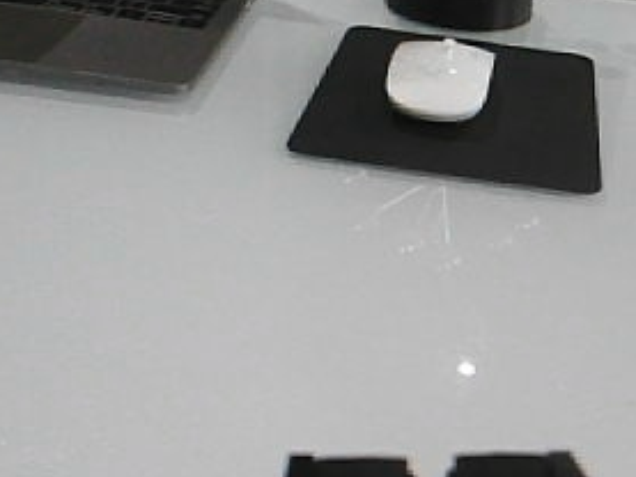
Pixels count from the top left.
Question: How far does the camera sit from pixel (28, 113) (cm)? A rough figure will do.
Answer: 60 cm

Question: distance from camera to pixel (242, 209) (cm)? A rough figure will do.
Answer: 53 cm

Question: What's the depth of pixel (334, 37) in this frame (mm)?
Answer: 743 mm

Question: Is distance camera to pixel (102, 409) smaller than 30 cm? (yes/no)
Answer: no

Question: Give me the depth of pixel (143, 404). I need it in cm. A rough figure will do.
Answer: 40 cm

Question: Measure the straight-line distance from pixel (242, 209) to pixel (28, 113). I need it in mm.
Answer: 148 mm

